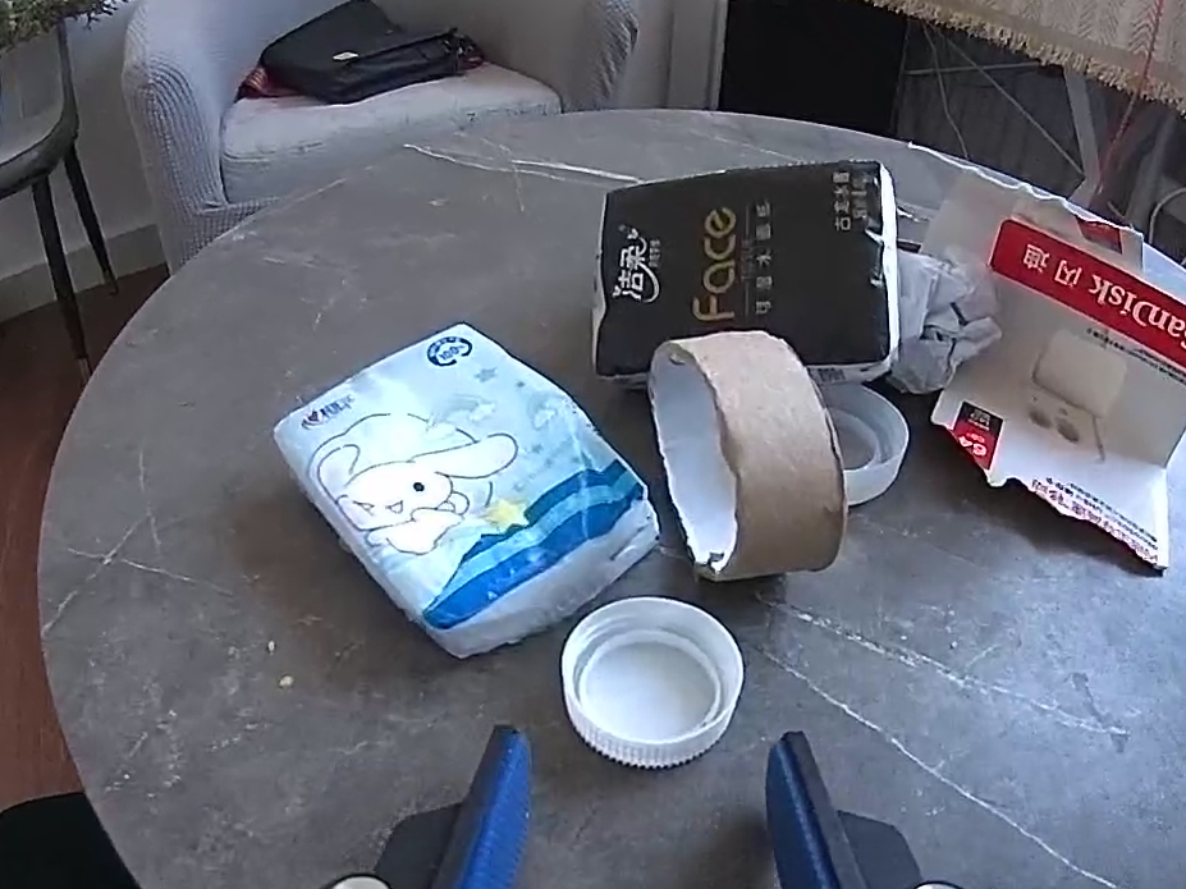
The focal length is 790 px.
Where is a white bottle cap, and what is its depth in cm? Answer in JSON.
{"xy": [653, 681], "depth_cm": 14.2}
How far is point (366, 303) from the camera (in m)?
0.235
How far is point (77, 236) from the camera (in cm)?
121.4
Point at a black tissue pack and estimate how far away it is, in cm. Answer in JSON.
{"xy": [749, 269], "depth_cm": 17.7}
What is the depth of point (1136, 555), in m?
0.174
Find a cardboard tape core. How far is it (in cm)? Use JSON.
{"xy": [749, 458], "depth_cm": 13.4}
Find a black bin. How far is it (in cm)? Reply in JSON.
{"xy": [26, 883], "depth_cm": 32.1}
